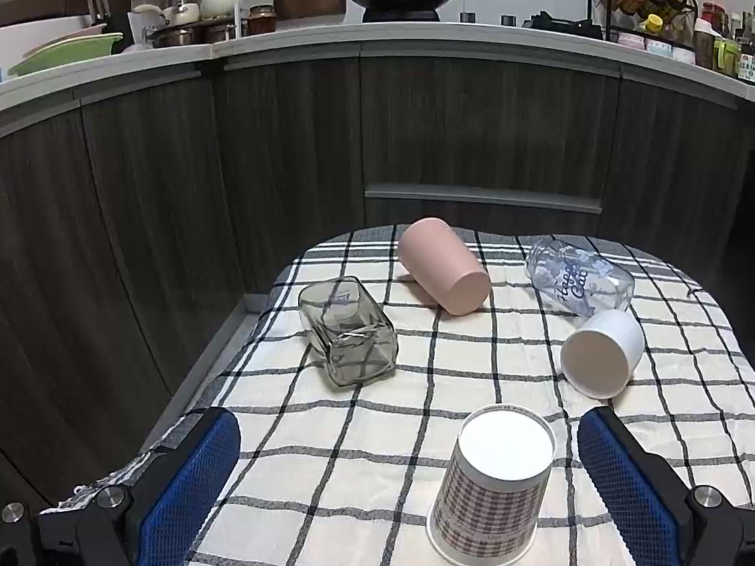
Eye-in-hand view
Q1. Before I do anything, I need to know how wide the pink cup at column 433, row 254 is. Answer in centimeters.
A1. 6.5

Q2. Measure how far the paper cup at column 482, row 518 and the pink cup at column 433, row 254 are from each other. Answer in centimeters.
A2. 30.1

Q3. how long is the thing, the pink cup at column 433, row 254
Answer in centimeters.
A3. 12.2

Q4. Say the depth of the paper cup at column 482, row 518. Answer in centimeters.
A4. 18.9

